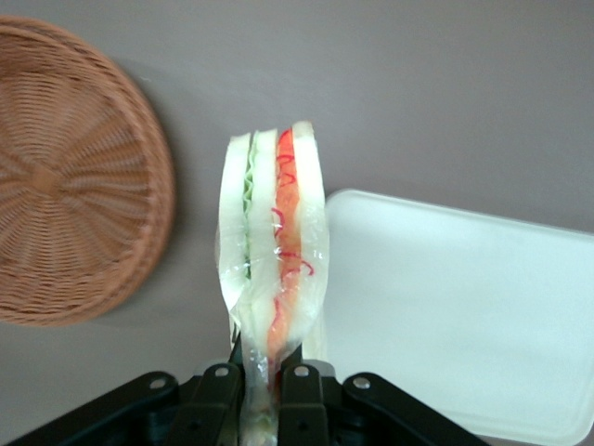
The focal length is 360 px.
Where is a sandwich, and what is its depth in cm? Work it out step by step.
Pixel: (274, 270)
Opposite edges: (220, 283), (327, 283)
Apparent span = 327 - 220 = 107 px
Actual span ~ 4.1 cm
Distance = focal length * actual span / apparent span = 360 * 4.1 / 107 = 13.8 cm
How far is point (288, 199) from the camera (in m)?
0.144
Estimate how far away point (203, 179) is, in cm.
39.4
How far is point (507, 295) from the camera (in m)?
0.414
